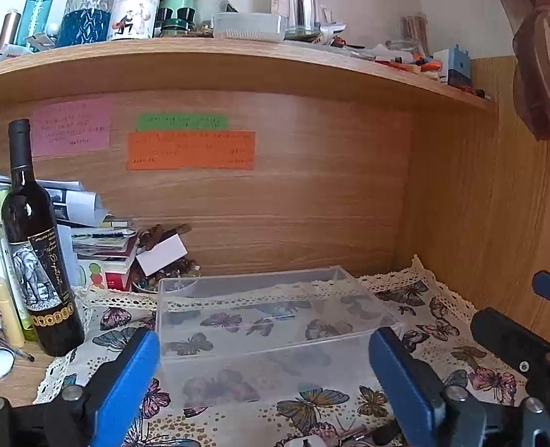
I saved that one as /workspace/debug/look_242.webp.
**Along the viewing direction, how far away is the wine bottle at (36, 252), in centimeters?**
The range from the camera to the wine bottle at (36, 252) is 25.3 cm.

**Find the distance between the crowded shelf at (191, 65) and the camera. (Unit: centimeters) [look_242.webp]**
The crowded shelf at (191, 65) sits 28.1 cm from the camera.

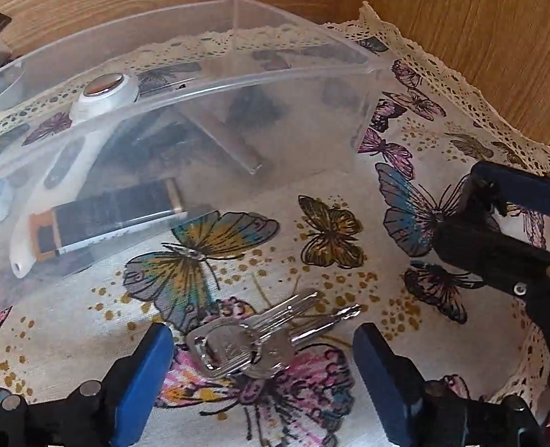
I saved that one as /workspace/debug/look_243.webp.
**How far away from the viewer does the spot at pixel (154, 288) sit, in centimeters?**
The distance from the camera to the spot at pixel (154, 288) is 12.3 cm.

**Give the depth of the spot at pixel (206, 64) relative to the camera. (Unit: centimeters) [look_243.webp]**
Relative to the camera, the spot at pixel (206, 64) sits at a depth of 25.7 cm.

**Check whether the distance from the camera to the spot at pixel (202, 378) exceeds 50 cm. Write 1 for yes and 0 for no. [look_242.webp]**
0

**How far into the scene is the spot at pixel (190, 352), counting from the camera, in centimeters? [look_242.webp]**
From where the picture was taken, the spot at pixel (190, 352) is about 33.0 cm away.

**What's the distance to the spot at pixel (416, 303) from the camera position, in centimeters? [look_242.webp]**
In camera coordinates, the spot at pixel (416, 303) has a depth of 47.7 cm.

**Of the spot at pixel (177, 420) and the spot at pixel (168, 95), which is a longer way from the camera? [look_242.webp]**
Of the spot at pixel (177, 420) and the spot at pixel (168, 95), the camera is farther from the spot at pixel (168, 95).

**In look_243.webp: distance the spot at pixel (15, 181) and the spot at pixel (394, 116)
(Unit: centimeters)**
Measured in 3D, the distance from the spot at pixel (15, 181) to the spot at pixel (394, 116) is 26.1 cm.

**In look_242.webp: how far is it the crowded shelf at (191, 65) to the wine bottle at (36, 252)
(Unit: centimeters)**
Between the crowded shelf at (191, 65) and the wine bottle at (36, 252), the distance is 26.1 cm.

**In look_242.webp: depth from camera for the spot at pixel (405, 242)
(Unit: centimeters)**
From the lens, the spot at pixel (405, 242) is about 58.1 cm away.

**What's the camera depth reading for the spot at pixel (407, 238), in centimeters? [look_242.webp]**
Looking through the camera, the spot at pixel (407, 238) is about 57.5 cm away.

